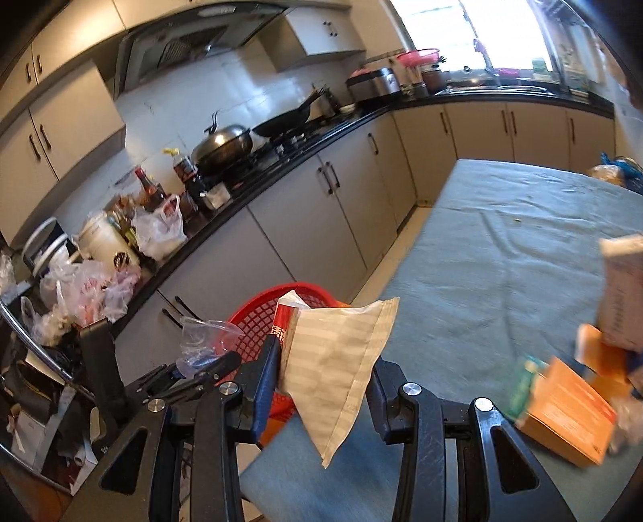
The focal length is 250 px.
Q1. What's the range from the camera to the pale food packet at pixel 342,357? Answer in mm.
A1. About 94 mm from the camera.

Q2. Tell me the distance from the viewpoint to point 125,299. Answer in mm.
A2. I'd estimate 525 mm.

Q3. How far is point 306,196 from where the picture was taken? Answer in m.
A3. That's 0.931 m.

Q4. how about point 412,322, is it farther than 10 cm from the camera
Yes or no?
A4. Yes

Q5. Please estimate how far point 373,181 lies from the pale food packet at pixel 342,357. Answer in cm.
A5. Somewhere around 128.0 cm.

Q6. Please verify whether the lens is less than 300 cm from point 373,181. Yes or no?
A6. Yes

